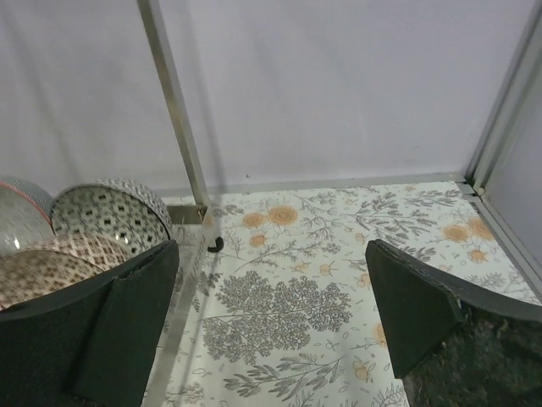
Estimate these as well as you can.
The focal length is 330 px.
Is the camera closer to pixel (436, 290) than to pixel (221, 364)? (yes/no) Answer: yes
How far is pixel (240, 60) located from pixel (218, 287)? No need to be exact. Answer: Best guess: 28 centimeters.
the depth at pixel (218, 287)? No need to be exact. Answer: 37 centimeters from the camera.
